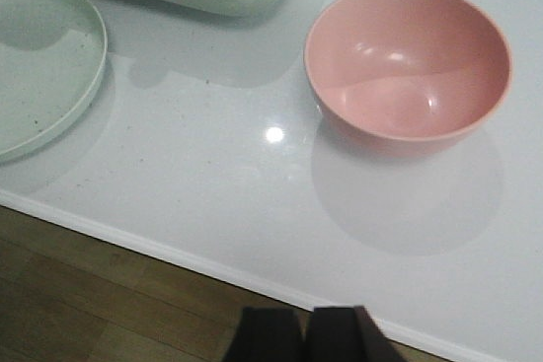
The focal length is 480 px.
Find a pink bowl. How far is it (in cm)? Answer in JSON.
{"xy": [409, 65], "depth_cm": 37.0}
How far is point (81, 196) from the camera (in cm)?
33.9
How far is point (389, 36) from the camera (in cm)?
36.8
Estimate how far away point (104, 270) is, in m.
1.121
